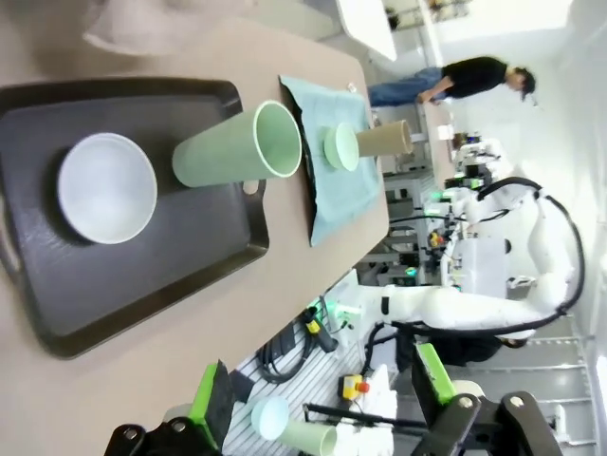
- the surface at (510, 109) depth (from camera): 3518 millimetres
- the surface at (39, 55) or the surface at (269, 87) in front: the surface at (39, 55)
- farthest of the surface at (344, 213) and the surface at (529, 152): the surface at (529, 152)
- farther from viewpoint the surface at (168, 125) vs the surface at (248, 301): the surface at (248, 301)
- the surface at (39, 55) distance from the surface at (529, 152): 4678 millimetres
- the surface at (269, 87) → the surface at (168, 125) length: 324 millimetres
